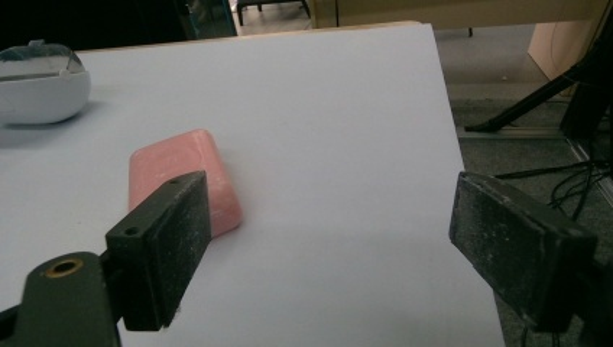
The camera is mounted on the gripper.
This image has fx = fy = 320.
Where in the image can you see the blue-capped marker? No blue-capped marker in view, so I can't say.
